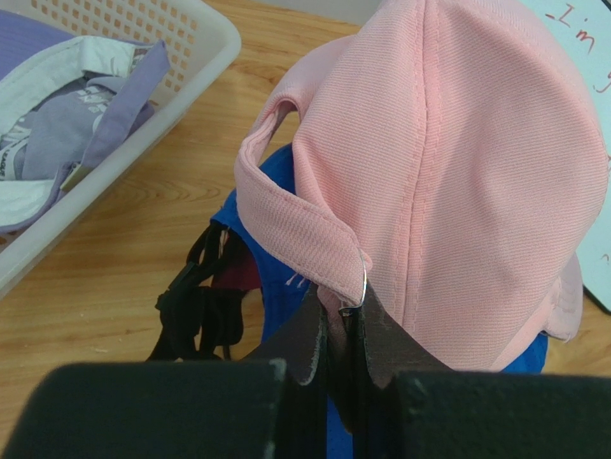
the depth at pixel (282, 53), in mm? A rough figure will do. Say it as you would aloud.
five hundred fifty-five millimetres
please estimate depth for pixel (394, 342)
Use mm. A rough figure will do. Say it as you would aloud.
eighty-six millimetres
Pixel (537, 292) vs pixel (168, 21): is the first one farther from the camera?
no
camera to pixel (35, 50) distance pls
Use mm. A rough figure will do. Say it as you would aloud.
three hundred seventy-five millimetres
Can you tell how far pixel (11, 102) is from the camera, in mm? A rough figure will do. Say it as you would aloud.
three hundred seventy-six millimetres
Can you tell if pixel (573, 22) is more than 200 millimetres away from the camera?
yes
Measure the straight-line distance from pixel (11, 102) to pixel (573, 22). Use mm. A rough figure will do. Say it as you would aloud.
six hundred thirty-one millimetres
